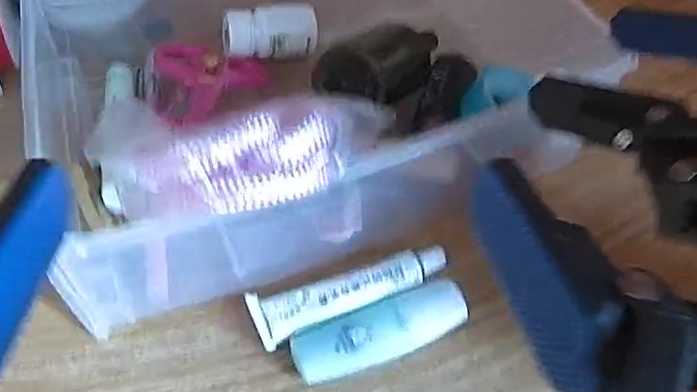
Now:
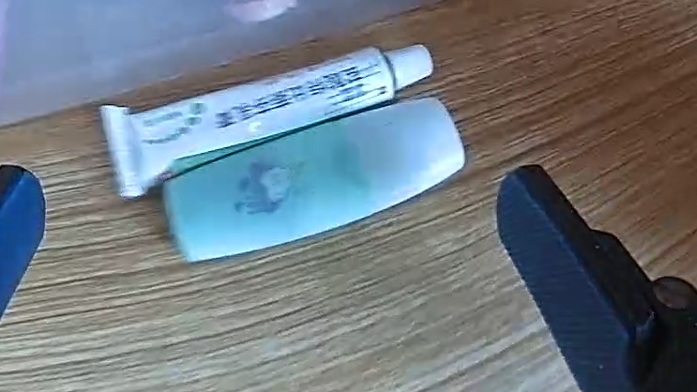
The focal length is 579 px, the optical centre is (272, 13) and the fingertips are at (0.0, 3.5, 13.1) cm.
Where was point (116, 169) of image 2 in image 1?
[257, 333]
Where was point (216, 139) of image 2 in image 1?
[319, 313]
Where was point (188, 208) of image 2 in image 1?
[306, 354]
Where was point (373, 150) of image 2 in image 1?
[414, 314]
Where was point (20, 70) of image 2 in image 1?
[182, 275]
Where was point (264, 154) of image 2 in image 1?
[350, 320]
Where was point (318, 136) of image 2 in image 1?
[381, 308]
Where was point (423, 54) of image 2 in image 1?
[440, 251]
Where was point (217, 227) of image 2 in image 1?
[324, 363]
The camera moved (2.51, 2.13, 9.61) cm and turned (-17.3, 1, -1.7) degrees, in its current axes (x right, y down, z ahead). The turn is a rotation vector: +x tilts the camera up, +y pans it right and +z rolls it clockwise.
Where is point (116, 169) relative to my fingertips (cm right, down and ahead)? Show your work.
In image 1: (257, 333)
Lens distortion: large, but it mostly cancels out here
Corrected for the turn = (257, 333) rotated by (17.3, -1, 1.7) degrees = (243, 132)
Parallax in x = 243 - 116 = 127 px
Pixels from centre = 243 - 272 = -29 px
Depth = (focal length · move right - pixels from centre · move ahead) / parallax = (579 · 2.51 - (-29) · 9.61) / 127 = (1453.29 - (-278.69)) / 127 = 1731.98 / 127 = 13.6 cm
Right of the camera ≈ -3.9 cm
Down from the camera ≈ 3.9 cm
From the fingertips = (right, down, depth) - fingertips = (-3.9, 3.9, 13.6) - (0.0, 3.5, 13.1) = (-3.9, 0.4, 0.5) cm
Would closing now pinch that exact spot? maybe
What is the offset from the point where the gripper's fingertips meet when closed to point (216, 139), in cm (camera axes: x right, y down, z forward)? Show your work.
In image 1: (319, 313)
Lens distortion: large, but it mostly cancels out here
Corrected for the turn = (319, 313) rotated by (17.3, -1, 1.7) degrees = (299, 117)
Parallax in x = 299 - 216 = 83 px
Pixels from centre = 299 - 272 = 27 px
Depth = (focal length · move right - pixels from centre · move ahead) / parallax = (579 · 2.51 - 27 · 9.61) / 83 = (1453.29 - 259.47) / 83 = 1193.82 / 83 = 14.4 cm
Right of the camera = (x - centre x) · depth / focal length = (216 - 272) · 14.4 / 579 = -1.4 cm
Down from the camera = (y - centre y) · depth / focal length = (139 - 13) · 14.4 / 579 = 3.1 cm
From the fingertips = (right, down, depth) - fingertips = (-1.4, 3.1, 14.4) - (0.0, 3.5, 13.1) = (-1.4, -0.4, 1.3) cm
Would closing now pinch that exact spot? maybe
